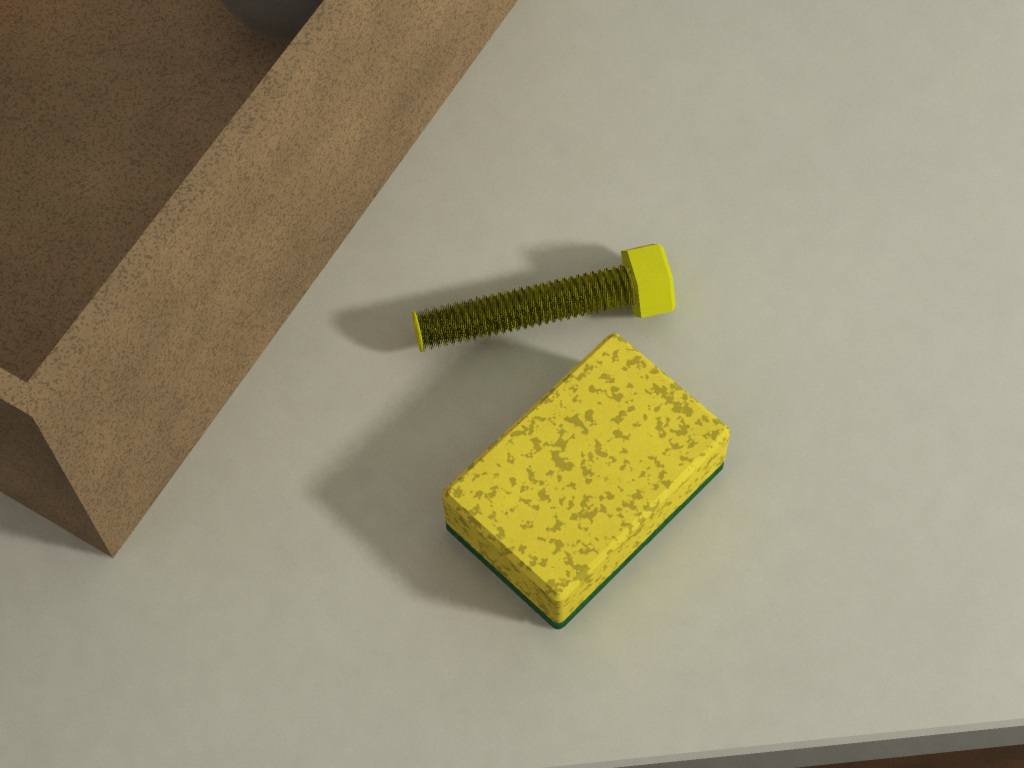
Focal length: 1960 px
**Along the viewing direction, how far away is the spot at (181,353) in inches? Format: JSON**
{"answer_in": 25.8}

**The sponge at (585,479) further away than the spot at (207,95)? Format: JSON**
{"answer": false}

**The bolt at (556,300) from the sponge at (585,479), distance in inches? Format: JSON**
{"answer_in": 3.0}

**Please give distance of the spot at (793,414) from the spot at (547,357). Give it in inches. Format: JSON**
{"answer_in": 3.6}

**Give an estimate of the distance between the spot at (549,454) and the spot at (106,732). Give it in inches. Format: JSON**
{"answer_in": 7.0}

**Find the depth of the bolt at (556,300). Give it in inches. Format: JSON**
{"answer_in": 27.8}

**How distant is the spot at (181,353) from the spot at (467,532) in inches? Format: JSON**
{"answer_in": 4.5}

